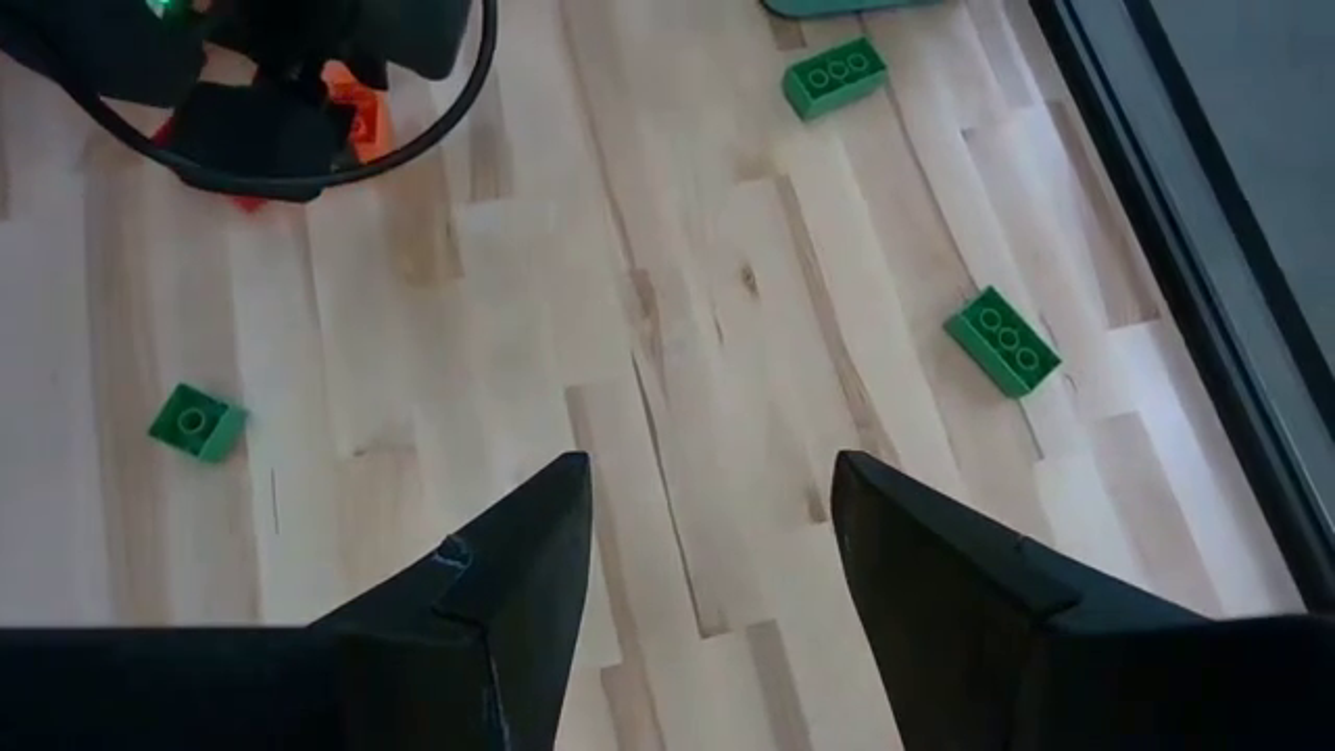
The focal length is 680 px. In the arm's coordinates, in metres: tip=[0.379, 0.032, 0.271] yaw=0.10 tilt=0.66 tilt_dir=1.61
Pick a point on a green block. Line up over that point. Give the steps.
Green block: pixel (989, 330)
Where the gripper would land: (662, 550)
Error right in the picture ≈ 0.199 m
Error up in the picture ≈ 0.129 m
Picture right, in the arm's axes = (cos(yaw), sin(yaw)) = (cos(0.10), sin(0.10)) = (0.995, 0.100)
Picture up, in the arm's axes = (-sin(yaw), cos(yaw)) = (-0.100, 0.995)
Move = error right × picture right + error up × picture up = 0.199 × (0.995, 0.100) + 0.129 × (-0.100, 0.995) = (0.185, 0.148) m
New position = tip + move = (0.379, 0.032) + (0.185, 0.148) = (0.564, 0.180) m
Length of the move = √(0.185² + 0.148²) = 0.237 m
Lined up before moving (within 0.02 m)? 0.237 ≥ 0.02, so no
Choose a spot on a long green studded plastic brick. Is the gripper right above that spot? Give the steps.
Long green studded plastic brick: pixel (837, 76)
Where the gripper would land: (662, 550)
Error right in the picture ≈ 0.116 m
Error up in the picture ≈ 0.304 m
Picture right, in the arm's axes = (cos(yaw), sin(yaw)) = (cos(0.10), sin(0.10)) = (0.995, 0.100)
Picture up, in the arm's axes = (-sin(yaw), cos(yaw)) = (-0.100, 0.995)
Move = error right × picture right + error up × picture up = 0.116 × (0.995, 0.100) + 0.304 × (-0.100, 0.995) = (0.085, 0.314) m
New position = tip + move = (0.379, 0.032) + (0.085, 0.314) = (0.464, 0.346) m
Length of the move = √(0.085² + 0.314²) = 0.325 m
Lined up (within 0.02 m)? 0.325 ≥ 0.02, so no
